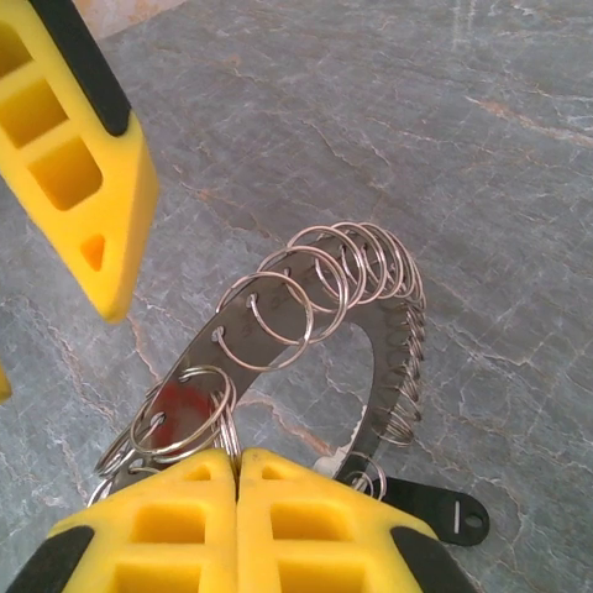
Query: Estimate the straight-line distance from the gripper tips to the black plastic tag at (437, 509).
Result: Approximately 13.6 cm.
